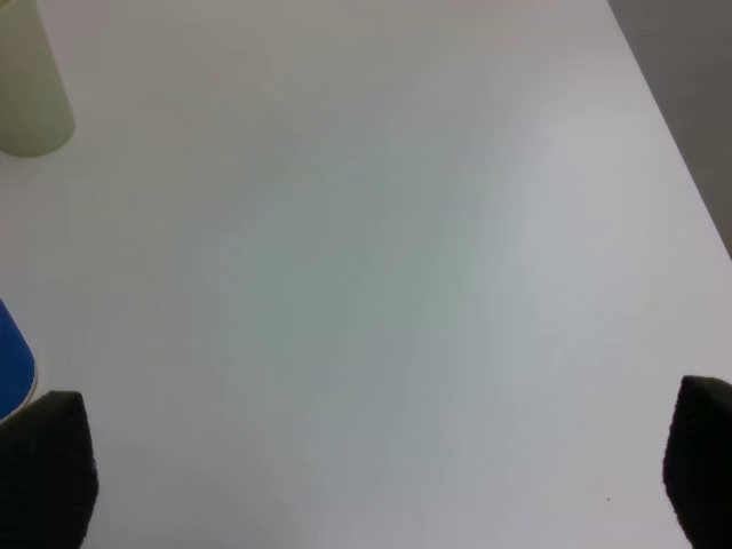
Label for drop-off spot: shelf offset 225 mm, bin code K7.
<question>Which has the lower depth value, the surface at 597,170 or the surface at 146,287?</question>
<answer>the surface at 146,287</answer>
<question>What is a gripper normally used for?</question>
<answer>It is used for grasping and holding things.</answer>
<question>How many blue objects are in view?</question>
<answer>One</answer>
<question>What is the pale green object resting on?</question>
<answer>A white tabletop</answer>
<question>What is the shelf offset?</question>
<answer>The shelf offset is 225 mm.</answer>
